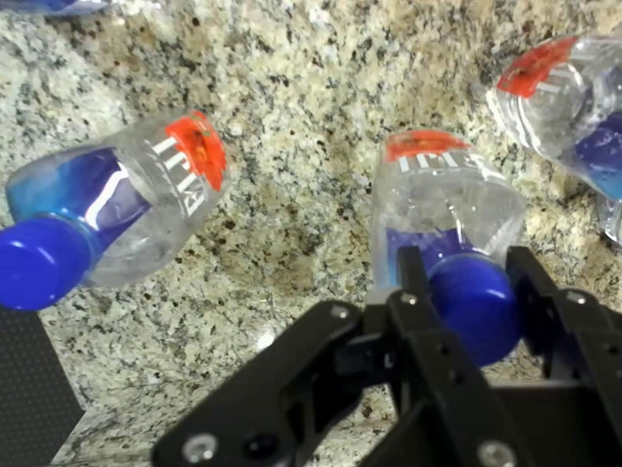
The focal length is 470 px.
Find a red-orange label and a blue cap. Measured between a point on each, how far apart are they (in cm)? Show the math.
Red-orange label: pixel (530, 69), depth: about 26.8 cm
Blue cap: pixel (32, 263), depth: about 16.2 cm
Difference in the image plane: about 22.7 cm
Depth difference = 26.8 - 16.2 = 10.6 cm
Total distance = sqrt(difference in the image plane^2 + depth difference^2) = sqrt(22.7^2 + 10.6^2) = 25.1 cm
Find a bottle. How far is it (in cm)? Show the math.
Location: (112, 200)
Edges: (76, 146), (125, 283)
Apparent size = sqrt((125 - 76)^2 + (283 - 146)^2) = 145 px
Physical size: about 6.2 cm
Distance = focal length * physical size / apparent size = 470 * 6.2 / 145 = 20.1 cm
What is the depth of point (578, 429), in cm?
8.5
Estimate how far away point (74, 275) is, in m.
0.17
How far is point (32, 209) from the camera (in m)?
0.18
